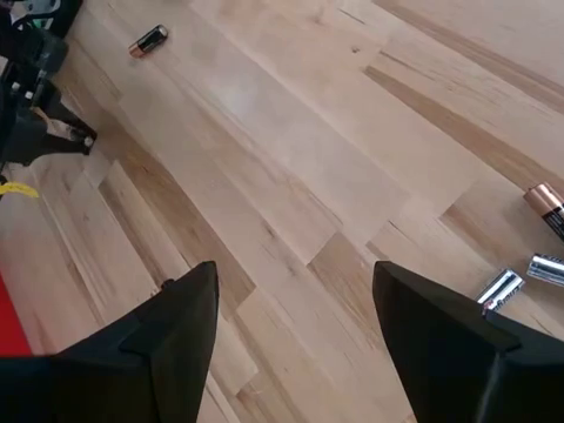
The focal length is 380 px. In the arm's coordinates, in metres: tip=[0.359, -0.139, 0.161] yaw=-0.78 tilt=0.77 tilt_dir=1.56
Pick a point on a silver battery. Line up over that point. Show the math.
Silver battery: pixel (508, 282)
Going straight down, the gripper lands at: (425, 276)
Gap right in the image ~ 0.045 m
Gap up in the image ~ -0.003 m
Image right, in the arm's axes = (cos(yaw), sin(yaw)) = (cos(-0.78), sin(-0.78)) = (0.711, -0.703)
Image up, in the arm's axes = (-sin(yaw), cos(yaw)) = (0.703, 0.711)
Move = gap right * image right + gap up * image up = 0.045 * (0.711, -0.703) + (-0.003) * (0.703, 0.711) = (0.030, -0.034) m
New position = tip + move = (0.359, -0.139) + (0.030, -0.034) = (0.389, -0.173) m
Distance to move = sqrt(0.030**2 + (-0.034)**2) = 0.045 m
Already lined up (within 0.02 m)? 0.045 >= 0.02, so no
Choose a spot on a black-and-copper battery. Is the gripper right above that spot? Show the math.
Black-and-copper battery: pixel (546, 201)
Going straight down, the gripper lands at: (425, 276)
Gap right in the image ~ 0.067 m
Gap up in the image ~ 0.041 m
Image right, in the arm's axes = (cos(yaw), sin(yaw)) = (cos(-0.78), sin(-0.78)) = (0.711, -0.703)
Image up, in the arm's axes = (-sin(yaw), cos(yaw)) = (0.703, 0.711)
Move = gap right * image right + gap up * image up = 0.067 * (0.711, -0.703) + 0.041 * (0.703, 0.711) = (0.076, -0.018) m
New position = tip + move = (0.359, -0.139) + (0.076, -0.018) = (0.435, -0.157) m
Distance to move = sqrt(0.076**2 + (-0.018)**2) = 0.078 m
Lined up (within 0.02 m)? 0.078 >= 0.02, so no
